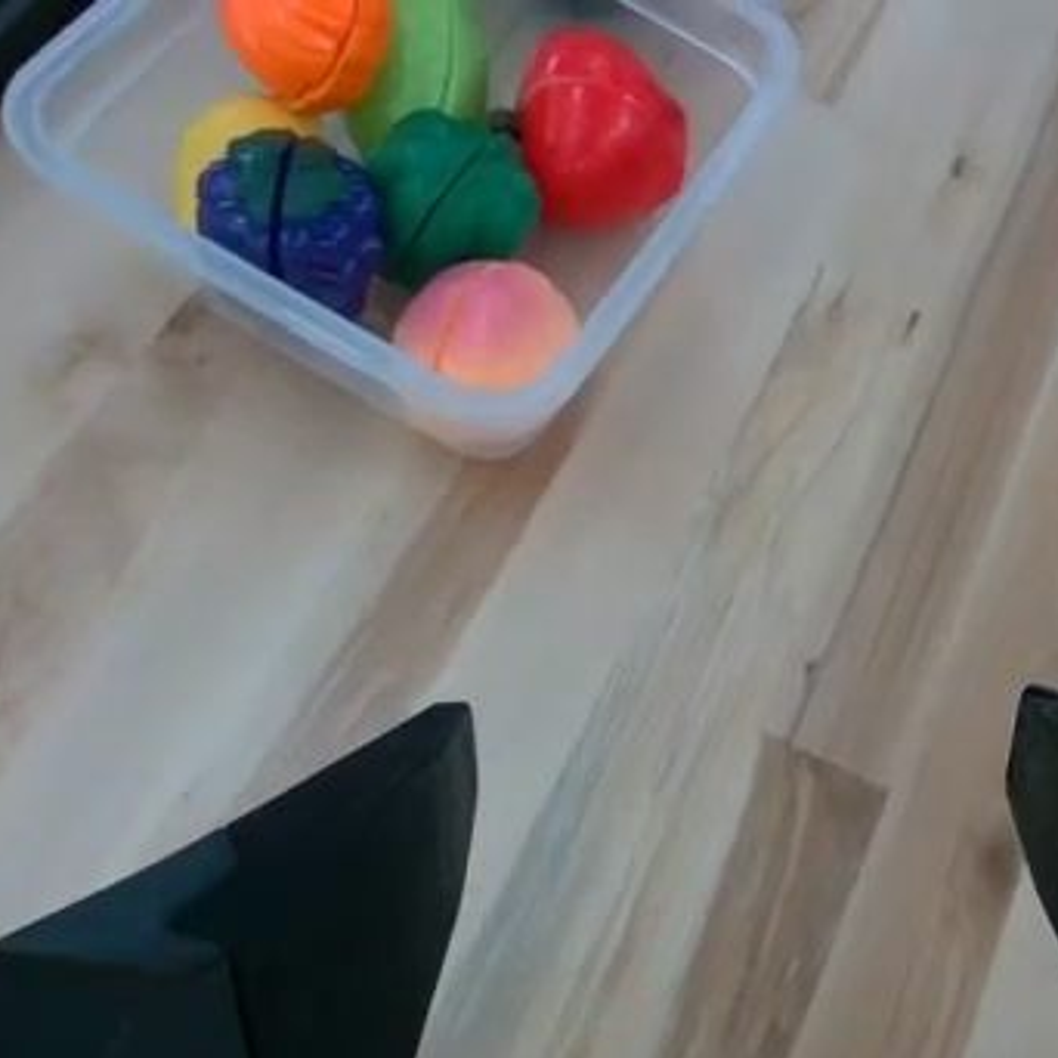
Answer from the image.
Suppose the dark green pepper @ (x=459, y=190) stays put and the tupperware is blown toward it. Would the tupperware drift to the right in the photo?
yes
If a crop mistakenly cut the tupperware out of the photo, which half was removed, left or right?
left
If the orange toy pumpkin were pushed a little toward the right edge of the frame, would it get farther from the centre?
no
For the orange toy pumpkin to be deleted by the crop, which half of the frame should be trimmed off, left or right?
left
